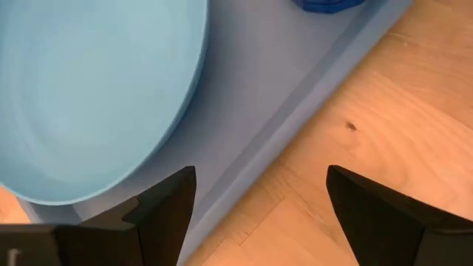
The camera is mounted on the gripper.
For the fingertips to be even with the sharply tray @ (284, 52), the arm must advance 7.1 cm.
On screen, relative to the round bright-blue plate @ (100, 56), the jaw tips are lower.
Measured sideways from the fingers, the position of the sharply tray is 2.1 cm to the right.
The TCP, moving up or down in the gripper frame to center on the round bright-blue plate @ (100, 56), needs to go 4.6 cm up.
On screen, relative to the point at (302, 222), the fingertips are higher.
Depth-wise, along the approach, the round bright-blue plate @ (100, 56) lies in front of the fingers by 11.6 cm.
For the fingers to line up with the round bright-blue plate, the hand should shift 12.7 cm to the left.
